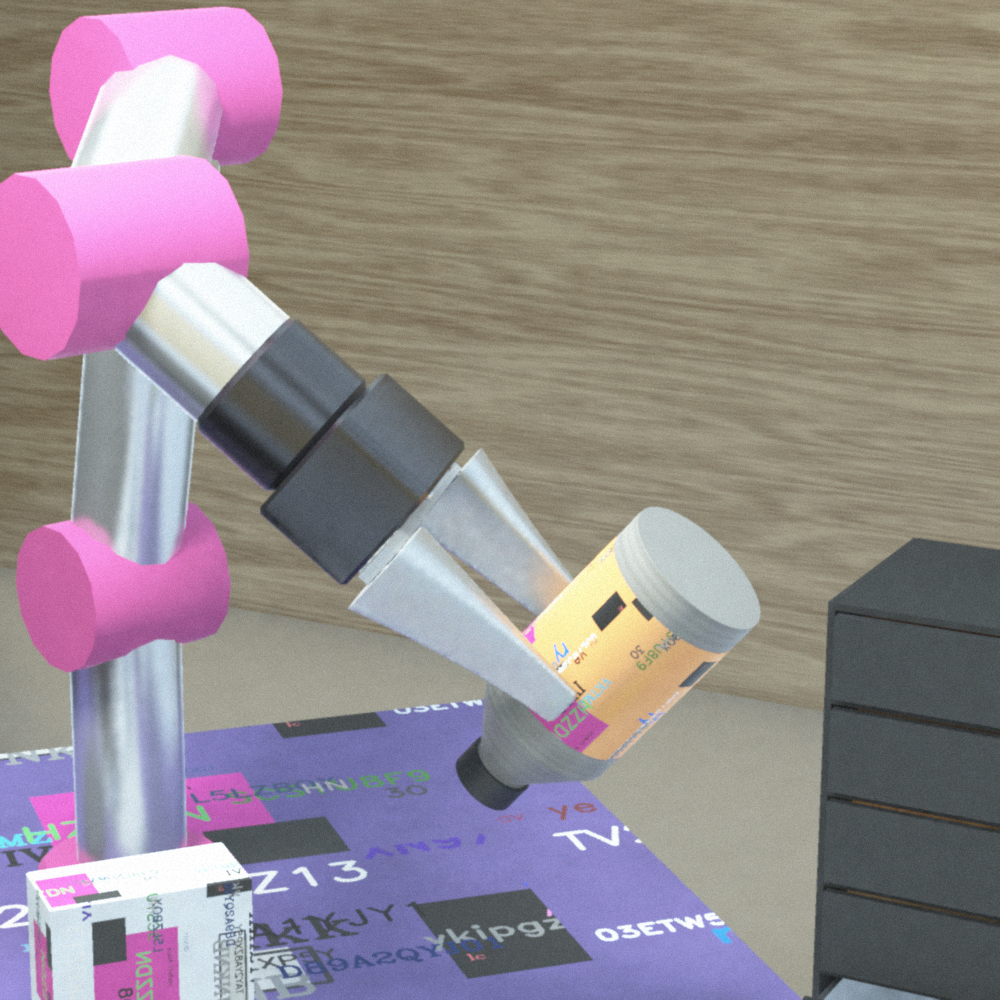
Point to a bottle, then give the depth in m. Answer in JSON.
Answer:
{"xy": [615, 656], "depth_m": 1.075}

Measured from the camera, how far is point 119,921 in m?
1.03

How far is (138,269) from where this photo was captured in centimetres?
106.7

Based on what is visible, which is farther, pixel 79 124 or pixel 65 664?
pixel 65 664

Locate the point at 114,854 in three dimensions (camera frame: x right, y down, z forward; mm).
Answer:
(-199, 183, 1389)

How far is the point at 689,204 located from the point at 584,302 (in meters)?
0.25

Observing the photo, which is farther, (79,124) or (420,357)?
(420,357)

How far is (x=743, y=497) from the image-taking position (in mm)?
4231

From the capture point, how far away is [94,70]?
124.3 centimetres

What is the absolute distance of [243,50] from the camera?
1.26m

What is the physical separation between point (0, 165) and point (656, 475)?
1340 mm

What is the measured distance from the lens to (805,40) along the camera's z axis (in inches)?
157.66

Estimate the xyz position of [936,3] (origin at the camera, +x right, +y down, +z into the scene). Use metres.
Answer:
(0.632, -0.719, 3.899)

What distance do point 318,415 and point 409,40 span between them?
130.37 inches

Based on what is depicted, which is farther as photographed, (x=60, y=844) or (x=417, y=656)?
(x=417, y=656)

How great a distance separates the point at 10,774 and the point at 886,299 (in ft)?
8.56

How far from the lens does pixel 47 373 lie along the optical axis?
4814 millimetres

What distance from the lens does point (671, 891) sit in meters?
1.47
